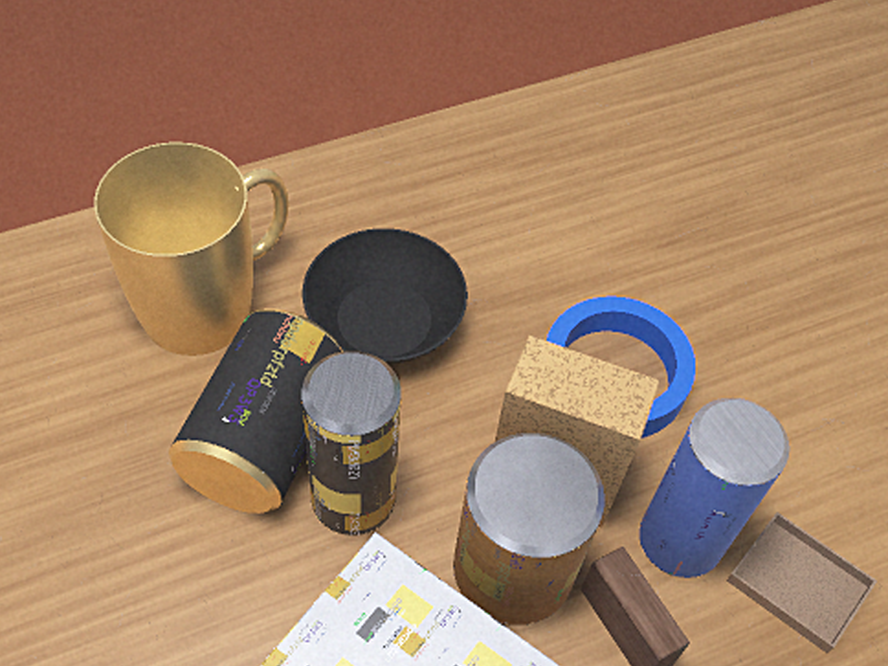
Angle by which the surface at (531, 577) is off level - 90 degrees
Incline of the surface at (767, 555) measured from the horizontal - 0 degrees
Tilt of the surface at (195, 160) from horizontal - 90 degrees
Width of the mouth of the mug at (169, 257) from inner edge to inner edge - 8.9 centimetres
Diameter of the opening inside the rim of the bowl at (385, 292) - 10.8 centimetres
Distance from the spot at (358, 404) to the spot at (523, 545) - 11.3 centimetres
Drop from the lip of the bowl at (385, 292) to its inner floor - 3.0 centimetres
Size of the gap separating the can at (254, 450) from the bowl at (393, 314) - 0.5 centimetres
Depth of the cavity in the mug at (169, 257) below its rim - 11.1 centimetres
